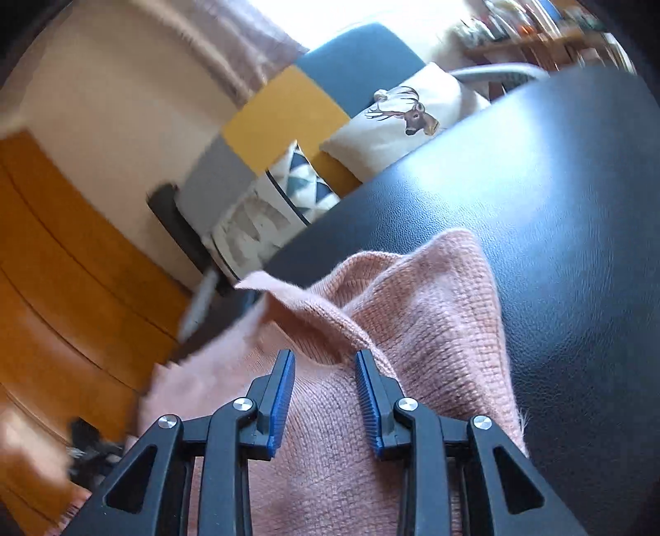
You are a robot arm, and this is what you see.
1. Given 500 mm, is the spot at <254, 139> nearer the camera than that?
no
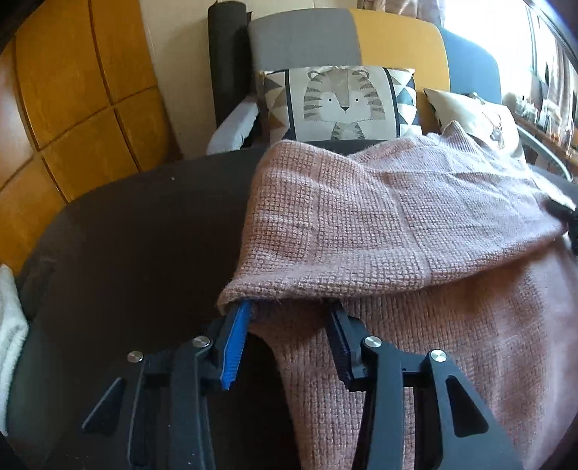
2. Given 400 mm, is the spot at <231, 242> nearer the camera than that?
yes
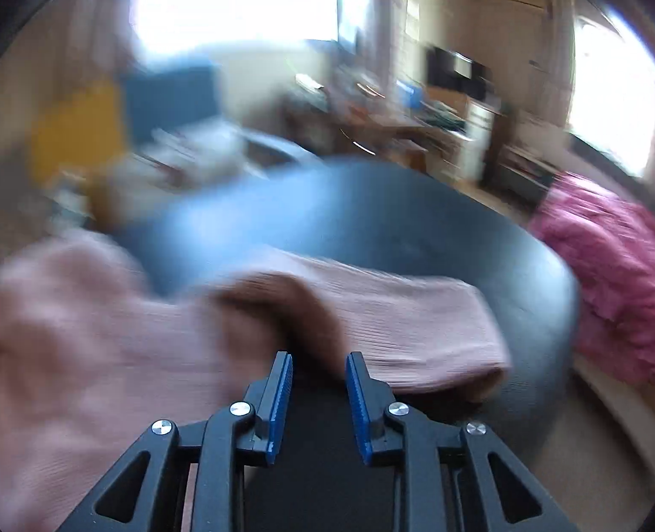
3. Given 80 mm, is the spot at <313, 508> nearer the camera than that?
no
